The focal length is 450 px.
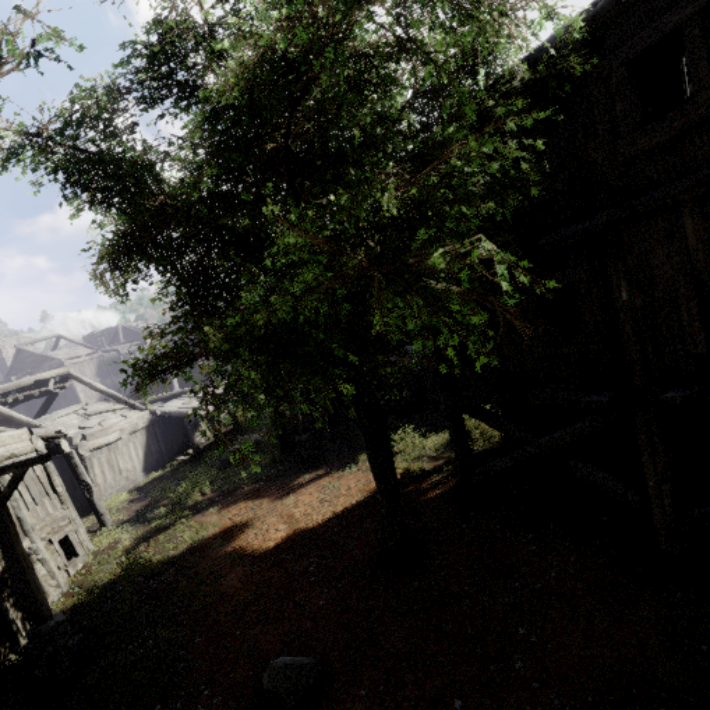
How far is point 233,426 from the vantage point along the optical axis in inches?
1100

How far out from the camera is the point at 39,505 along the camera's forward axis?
13233 mm

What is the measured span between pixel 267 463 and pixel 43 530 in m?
8.68

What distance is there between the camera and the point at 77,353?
4611cm

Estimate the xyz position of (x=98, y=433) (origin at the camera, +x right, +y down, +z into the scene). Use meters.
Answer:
(-12.10, 3.72, 20.30)

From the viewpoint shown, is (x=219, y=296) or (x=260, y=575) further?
(x=260, y=575)

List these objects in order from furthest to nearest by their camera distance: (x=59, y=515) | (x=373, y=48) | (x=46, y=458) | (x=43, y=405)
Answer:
1. (x=43, y=405)
2. (x=59, y=515)
3. (x=46, y=458)
4. (x=373, y=48)

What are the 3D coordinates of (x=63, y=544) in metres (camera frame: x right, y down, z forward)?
(-9.71, 6.34, 14.03)

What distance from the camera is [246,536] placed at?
13.2 metres

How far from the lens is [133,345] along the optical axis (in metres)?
52.6

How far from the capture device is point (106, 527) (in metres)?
16.8

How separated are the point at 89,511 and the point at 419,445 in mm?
14918

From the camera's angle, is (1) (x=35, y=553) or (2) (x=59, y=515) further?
(2) (x=59, y=515)

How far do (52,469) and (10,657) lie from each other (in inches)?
246

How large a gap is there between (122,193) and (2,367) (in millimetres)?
66690

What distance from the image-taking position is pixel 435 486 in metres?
13.0

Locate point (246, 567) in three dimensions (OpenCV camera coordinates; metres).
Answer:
(-2.92, 5.71, 11.47)

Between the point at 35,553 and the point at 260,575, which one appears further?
the point at 35,553

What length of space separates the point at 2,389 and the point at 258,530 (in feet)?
53.6

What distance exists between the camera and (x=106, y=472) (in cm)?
2018

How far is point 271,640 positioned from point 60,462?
15984 mm

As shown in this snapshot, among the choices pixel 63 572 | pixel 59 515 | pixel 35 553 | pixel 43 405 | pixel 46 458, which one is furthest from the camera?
pixel 43 405

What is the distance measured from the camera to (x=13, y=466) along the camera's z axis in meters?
8.71
